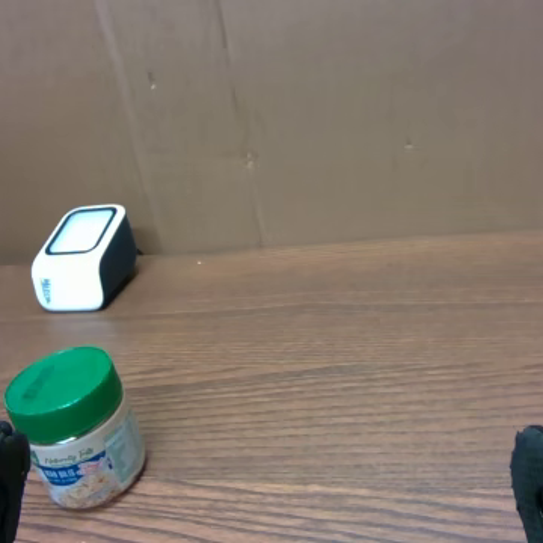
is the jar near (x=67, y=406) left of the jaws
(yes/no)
yes
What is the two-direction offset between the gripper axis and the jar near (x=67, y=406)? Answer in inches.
4.8 in to the left / 4.5 in down
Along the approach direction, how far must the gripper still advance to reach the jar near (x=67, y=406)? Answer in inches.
about 5.8 in
